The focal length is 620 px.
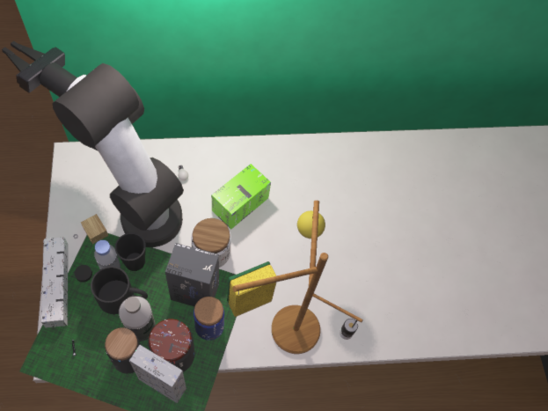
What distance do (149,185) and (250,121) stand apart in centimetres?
53.8

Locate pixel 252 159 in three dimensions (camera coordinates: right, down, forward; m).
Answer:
(-0.055, -0.113, 1.538)

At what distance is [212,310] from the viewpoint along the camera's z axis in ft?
4.042

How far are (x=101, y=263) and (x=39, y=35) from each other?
531mm

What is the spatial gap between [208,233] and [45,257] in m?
0.364

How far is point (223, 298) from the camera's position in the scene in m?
1.365

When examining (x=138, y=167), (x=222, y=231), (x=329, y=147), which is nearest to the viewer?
(x=138, y=167)

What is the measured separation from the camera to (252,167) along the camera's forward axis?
143.5 centimetres

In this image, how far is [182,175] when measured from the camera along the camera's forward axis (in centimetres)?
147.4

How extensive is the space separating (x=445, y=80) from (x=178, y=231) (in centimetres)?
80.5

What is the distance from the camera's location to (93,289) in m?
1.285

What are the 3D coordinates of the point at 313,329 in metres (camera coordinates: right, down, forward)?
(0.084, 0.265, 1.336)

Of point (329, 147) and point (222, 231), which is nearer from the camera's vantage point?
point (222, 231)

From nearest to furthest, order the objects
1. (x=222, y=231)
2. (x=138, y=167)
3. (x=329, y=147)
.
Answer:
(x=138, y=167)
(x=222, y=231)
(x=329, y=147)

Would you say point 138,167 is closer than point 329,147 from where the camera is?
Yes

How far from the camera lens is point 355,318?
109.4cm

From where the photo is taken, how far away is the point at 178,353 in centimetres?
118.4

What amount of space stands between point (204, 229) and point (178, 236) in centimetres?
11.9

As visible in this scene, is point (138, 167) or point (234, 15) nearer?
point (138, 167)

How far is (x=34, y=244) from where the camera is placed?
7.333 feet

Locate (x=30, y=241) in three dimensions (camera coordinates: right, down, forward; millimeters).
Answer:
(-896, 133, 2238)

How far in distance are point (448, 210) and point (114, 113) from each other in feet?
2.722

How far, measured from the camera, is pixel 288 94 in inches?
64.53
